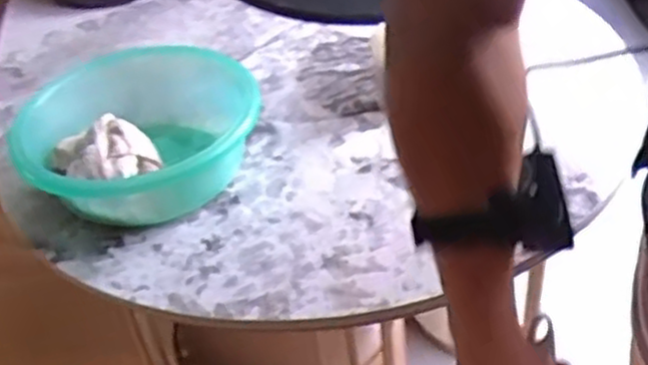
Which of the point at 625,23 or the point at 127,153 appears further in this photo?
the point at 127,153

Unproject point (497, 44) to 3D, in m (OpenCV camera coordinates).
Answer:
(0.096, -0.076, 0.415)

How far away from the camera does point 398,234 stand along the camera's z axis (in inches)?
24.75

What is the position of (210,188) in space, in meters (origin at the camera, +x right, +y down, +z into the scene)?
(-0.101, 0.005, 0.675)

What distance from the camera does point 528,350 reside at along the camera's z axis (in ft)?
1.573

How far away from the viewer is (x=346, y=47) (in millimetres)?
873

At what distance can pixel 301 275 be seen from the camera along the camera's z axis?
0.607 m

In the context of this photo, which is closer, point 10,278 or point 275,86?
point 275,86

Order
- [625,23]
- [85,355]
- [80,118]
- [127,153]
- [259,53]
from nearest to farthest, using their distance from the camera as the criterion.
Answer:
1. [625,23]
2. [127,153]
3. [80,118]
4. [259,53]
5. [85,355]

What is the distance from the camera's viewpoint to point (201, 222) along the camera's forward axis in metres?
0.663

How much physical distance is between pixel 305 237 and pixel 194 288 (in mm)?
102

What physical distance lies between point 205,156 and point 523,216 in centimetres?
26.9

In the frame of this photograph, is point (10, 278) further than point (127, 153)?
Yes

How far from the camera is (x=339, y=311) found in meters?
0.578

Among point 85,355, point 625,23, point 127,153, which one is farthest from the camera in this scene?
point 85,355

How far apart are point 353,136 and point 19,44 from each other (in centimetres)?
45.4

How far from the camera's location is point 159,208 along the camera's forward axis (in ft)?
2.135

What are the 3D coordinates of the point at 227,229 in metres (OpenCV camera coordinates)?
(-0.083, 0.040, 0.653)

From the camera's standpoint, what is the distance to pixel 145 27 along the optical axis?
3.068 ft

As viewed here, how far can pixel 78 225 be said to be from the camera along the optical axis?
66.4 centimetres

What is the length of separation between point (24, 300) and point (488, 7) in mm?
1393

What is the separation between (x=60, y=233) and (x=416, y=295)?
32.0cm

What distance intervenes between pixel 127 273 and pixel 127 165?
0.309 ft
